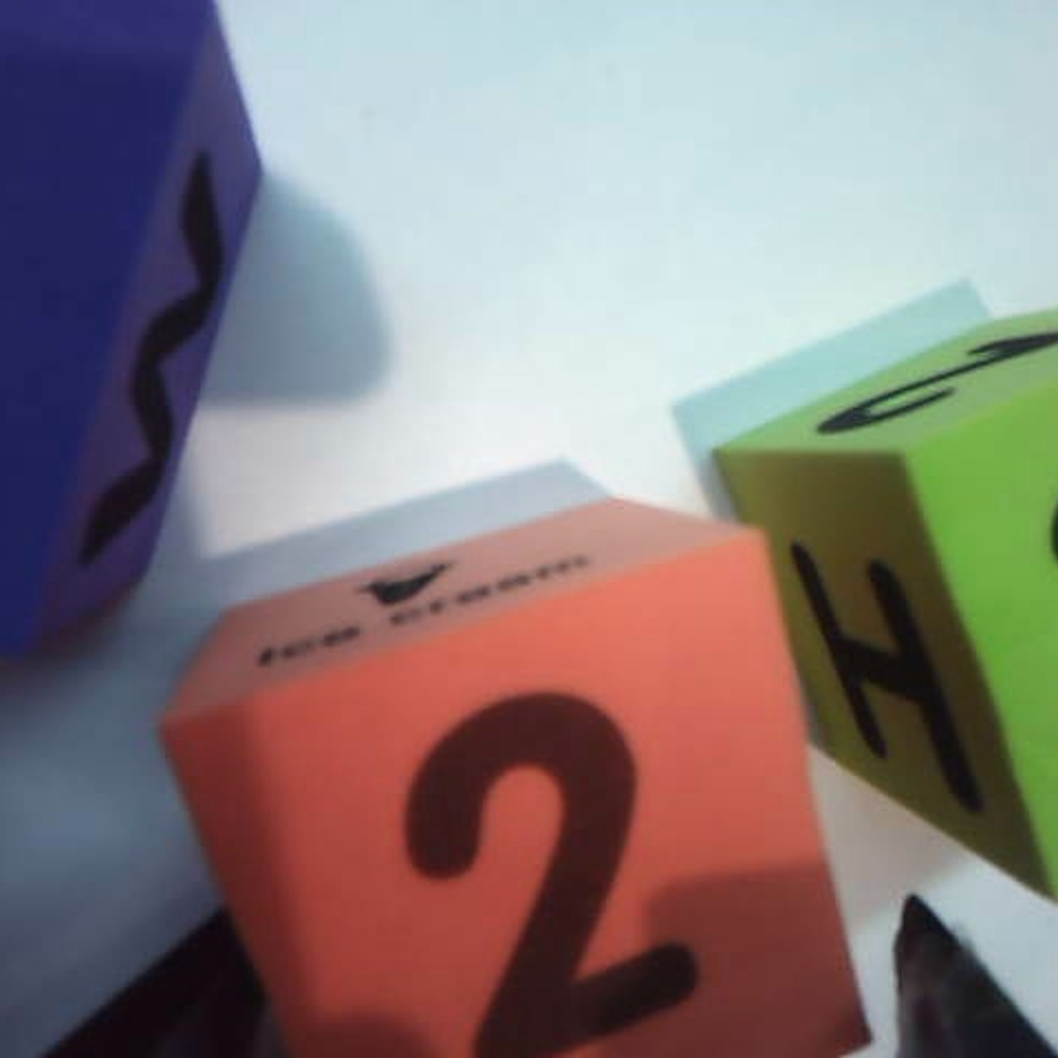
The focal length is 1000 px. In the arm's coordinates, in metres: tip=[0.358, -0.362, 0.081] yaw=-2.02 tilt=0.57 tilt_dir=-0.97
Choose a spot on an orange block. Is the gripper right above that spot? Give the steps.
Orange block: pixel (516, 818)
Where the gripper would land: (579, 932)
Offset right in the picture ≈ -0.008 m
Offset up in the picture ≈ 0.015 m
Picture right, in the arm's axes = (cos(yaw), sin(yaw)) = (cos(-2.02), sin(-2.02)) = (-0.434, -0.901)
Picture up, in the arm's axes = (-sin(yaw), cos(yaw)) = (0.901, -0.434)
Move = offset right × picture right + offset up × picture up = -0.008 × (-0.434, -0.901) + 0.015 × (0.901, -0.434) = (0.017, 0.001) m
New position = tip + move = (0.358, -0.362) + (0.017, 0.001) = (0.375, -0.361) m
Distance to move = √(0.017² + 0.001²) = 0.017 m
Lined up (within 0.02 m)? 0.017 < 0.02, so yes
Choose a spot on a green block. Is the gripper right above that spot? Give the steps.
Green block: pixel (1056, 620)
Where the gripper would land: (579, 932)
Offset right in the picture ≈ 0.043 m
Offset up in the picture ≈ 0.030 m
Picture right, in the arm's axes = (cos(yaw), sin(yaw)) = (cos(-2.02), sin(-2.02)) = (-0.434, -0.901)
Picture up, in the arm's axes = (-sin(yaw), cos(yaw)) = (0.901, -0.434)
Move = offset right × picture right + offset up × picture up = 0.043 × (-0.434, -0.901) + 0.030 × (0.901, -0.434) = (0.008, -0.052) m
New position = tip + move = (0.358, -0.362) + (0.008, -0.052) = (0.366, -0.414) m
Distance to move = √(0.008² + (-0.052)²) = 0.053 m
Lined up (within 0.02 m)? 0.053 ≥ 0.02, so no
